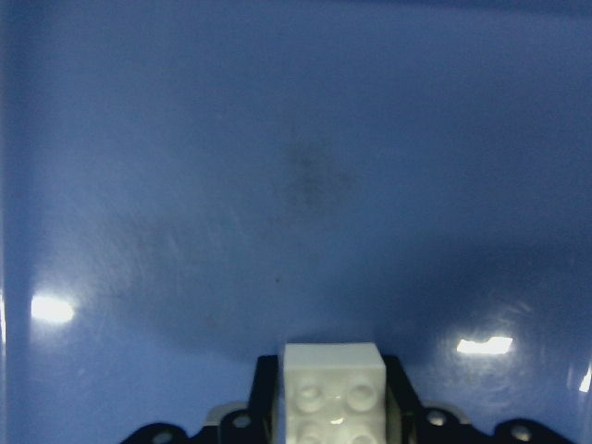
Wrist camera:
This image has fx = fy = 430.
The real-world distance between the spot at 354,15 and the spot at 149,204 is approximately 4 in.
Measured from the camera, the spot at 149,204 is 6 in away.
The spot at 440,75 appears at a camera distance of 6 in.
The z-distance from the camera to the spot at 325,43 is 6 in.
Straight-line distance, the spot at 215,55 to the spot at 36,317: 5 in.
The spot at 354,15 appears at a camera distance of 6 in.
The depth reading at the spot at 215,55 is 6 in.
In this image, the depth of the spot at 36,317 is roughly 7 in.
